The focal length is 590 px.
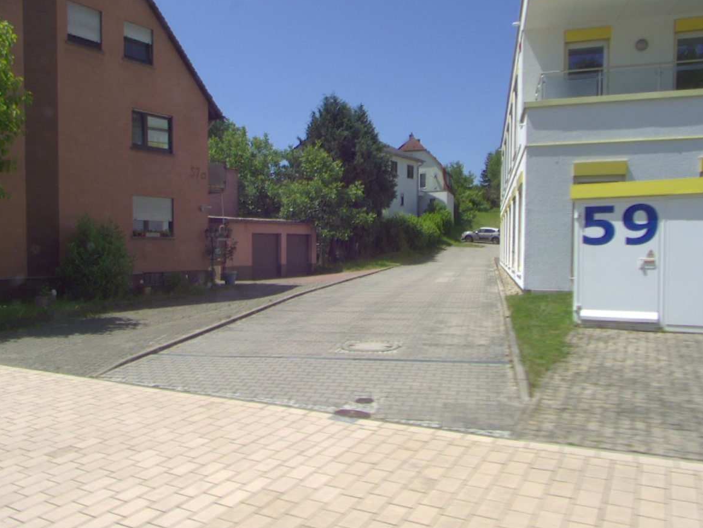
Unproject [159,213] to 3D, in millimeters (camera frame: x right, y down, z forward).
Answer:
(-6567, -1663, 19653)

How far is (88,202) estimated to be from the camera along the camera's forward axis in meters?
17.3

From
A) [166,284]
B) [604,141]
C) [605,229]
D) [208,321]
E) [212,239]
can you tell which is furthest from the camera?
[212,239]

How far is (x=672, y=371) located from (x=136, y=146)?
16767 mm

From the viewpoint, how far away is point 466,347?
874 centimetres

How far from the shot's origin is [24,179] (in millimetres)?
15598

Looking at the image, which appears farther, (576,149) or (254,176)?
(254,176)

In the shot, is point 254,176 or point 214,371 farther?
point 254,176

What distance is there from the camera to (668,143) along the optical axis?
13.8m

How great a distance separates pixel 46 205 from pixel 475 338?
508 inches

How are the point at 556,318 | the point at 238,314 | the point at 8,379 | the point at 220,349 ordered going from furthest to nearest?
the point at 238,314
the point at 556,318
the point at 220,349
the point at 8,379

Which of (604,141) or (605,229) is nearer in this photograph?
(605,229)

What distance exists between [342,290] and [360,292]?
2.66ft

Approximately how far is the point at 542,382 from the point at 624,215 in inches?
153

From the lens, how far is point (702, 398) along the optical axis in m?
5.83

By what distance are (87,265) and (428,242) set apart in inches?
1422

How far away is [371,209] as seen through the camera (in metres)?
36.8

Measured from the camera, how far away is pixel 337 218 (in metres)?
31.6

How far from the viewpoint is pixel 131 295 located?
16143 mm

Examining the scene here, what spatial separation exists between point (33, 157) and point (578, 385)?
50.0ft

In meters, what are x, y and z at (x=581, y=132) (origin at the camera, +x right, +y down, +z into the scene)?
(5.18, -2.88, 14.21)

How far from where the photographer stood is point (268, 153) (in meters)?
38.2

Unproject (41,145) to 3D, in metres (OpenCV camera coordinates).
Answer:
(-8.80, -3.25, 16.03)
